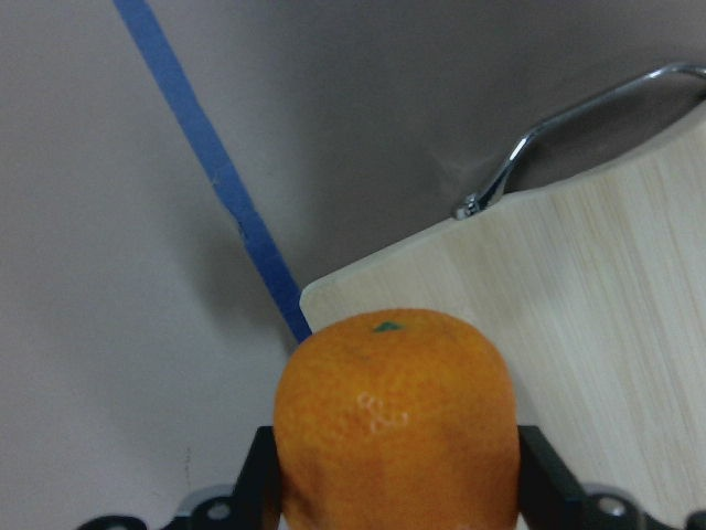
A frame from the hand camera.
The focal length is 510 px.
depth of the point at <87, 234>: 7 inches
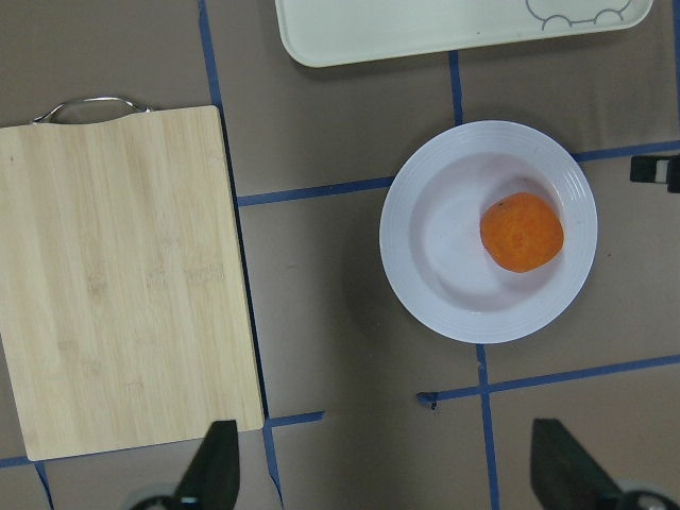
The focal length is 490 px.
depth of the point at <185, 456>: 21 inches
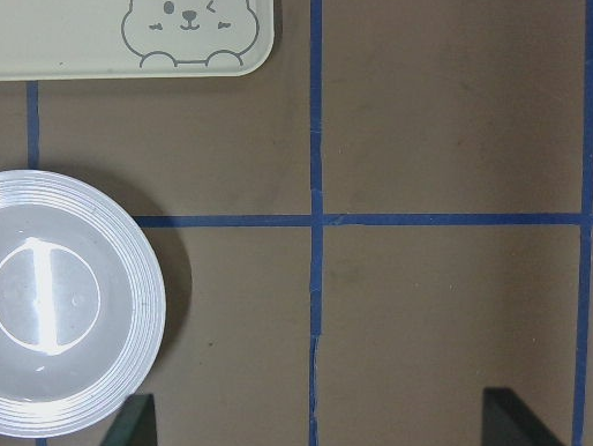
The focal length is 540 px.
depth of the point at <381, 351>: 19 inches
